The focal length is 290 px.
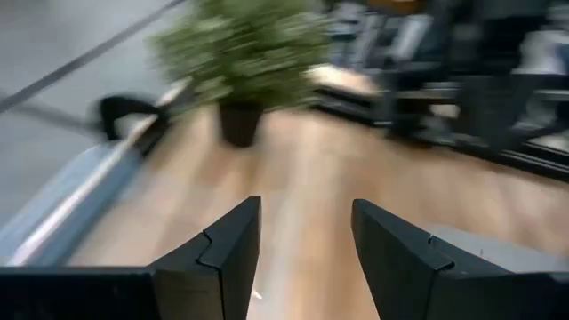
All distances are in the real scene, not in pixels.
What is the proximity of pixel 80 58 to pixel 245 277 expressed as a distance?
7.396 feet

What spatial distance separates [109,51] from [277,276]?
2143 mm

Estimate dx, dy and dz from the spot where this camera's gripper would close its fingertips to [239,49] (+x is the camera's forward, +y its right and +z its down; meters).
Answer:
(0.175, -0.057, -0.131)

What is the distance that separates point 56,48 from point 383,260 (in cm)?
239.4

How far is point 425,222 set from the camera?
1.241 ft

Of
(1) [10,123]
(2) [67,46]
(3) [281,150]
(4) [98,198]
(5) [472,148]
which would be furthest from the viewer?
(2) [67,46]

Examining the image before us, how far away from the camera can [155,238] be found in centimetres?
29.0

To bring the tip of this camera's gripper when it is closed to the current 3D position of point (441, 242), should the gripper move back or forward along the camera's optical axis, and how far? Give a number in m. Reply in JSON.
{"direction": "back", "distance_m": 0.038}

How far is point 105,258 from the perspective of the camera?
0.879 ft

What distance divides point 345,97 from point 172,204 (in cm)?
36.4

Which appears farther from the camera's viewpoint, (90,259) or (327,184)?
(327,184)

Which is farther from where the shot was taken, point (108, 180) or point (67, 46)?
point (67, 46)

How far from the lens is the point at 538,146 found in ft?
1.792

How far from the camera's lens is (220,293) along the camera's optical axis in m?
0.059

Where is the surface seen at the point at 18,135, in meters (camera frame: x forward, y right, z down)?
(1.287, -1.214, -0.122)

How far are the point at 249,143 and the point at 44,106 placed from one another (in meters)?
1.591

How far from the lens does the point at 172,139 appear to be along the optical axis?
38.9 cm

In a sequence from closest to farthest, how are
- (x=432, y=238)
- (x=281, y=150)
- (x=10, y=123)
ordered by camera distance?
(x=432, y=238)
(x=281, y=150)
(x=10, y=123)

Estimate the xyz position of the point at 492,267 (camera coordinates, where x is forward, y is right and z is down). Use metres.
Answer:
(0.061, 0.044, 0.022)

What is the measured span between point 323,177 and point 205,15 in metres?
0.242

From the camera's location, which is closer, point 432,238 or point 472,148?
point 432,238

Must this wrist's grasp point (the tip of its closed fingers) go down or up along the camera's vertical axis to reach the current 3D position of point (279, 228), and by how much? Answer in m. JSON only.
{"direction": "down", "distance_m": 0.056}

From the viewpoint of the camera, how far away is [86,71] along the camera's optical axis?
1697 millimetres

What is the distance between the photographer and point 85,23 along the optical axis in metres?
2.085

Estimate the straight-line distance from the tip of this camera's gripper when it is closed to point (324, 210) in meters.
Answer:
0.257

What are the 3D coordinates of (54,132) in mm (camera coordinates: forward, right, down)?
(1339, -1092, -143)

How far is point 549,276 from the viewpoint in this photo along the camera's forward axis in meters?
0.037
